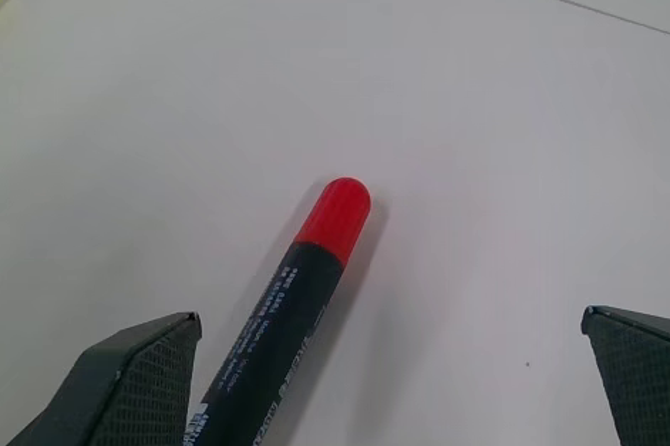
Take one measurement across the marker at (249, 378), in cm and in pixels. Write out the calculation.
Physical size: about 1.8 cm
Edges: (222, 365), (282, 395)
Size in the image = sqrt((282 - 222)^2 + (395 - 365)^2) = 67 px
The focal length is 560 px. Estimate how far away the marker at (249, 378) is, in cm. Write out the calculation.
Distance from the camera = focal length * physical size / size in the image = 560 * 1.8 / 67 = 15.0 cm
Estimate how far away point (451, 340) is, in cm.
16.6
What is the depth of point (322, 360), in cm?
16.2
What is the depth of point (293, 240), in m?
0.185
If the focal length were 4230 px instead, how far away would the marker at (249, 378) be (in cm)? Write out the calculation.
Distance from the camera = focal length * physical size / size in the image = 4230 * 1.8 / 67 = 113.6 cm
